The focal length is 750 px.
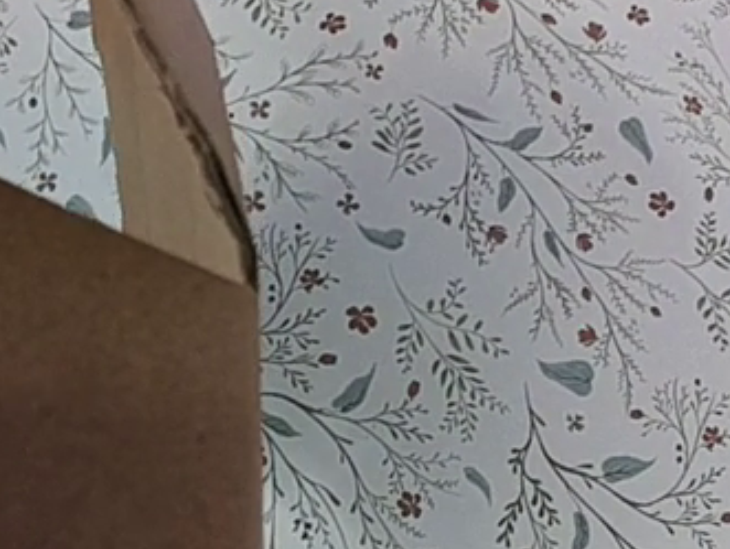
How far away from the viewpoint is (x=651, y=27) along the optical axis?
1.588 ft

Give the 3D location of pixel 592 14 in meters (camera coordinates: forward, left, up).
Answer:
(0.485, -0.159, 0.178)

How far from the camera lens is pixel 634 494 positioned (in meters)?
0.391

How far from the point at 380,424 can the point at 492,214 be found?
13.8cm

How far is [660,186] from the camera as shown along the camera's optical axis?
0.448 meters

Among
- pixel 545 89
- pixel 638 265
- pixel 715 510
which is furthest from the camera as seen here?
pixel 545 89

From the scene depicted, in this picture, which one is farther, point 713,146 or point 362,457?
point 713,146

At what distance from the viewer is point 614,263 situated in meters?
0.431

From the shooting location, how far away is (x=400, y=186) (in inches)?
17.37

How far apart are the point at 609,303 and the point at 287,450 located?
0.202m

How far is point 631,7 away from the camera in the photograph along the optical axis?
0.488m

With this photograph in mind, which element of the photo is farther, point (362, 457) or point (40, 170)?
point (40, 170)

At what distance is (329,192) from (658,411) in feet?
0.748

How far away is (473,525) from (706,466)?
0.144 meters

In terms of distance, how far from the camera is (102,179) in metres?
0.438

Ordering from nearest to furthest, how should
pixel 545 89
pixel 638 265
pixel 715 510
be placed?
pixel 715 510 < pixel 638 265 < pixel 545 89

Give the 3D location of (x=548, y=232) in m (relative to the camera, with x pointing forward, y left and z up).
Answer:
(0.435, -0.108, 0.025)

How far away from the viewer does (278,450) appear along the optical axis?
39.4 cm

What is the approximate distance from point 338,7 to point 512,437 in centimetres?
29.2

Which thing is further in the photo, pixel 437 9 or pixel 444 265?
pixel 437 9

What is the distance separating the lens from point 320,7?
47.9cm

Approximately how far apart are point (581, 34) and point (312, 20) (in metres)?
0.179

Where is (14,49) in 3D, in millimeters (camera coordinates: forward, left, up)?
(468, 238, 162)
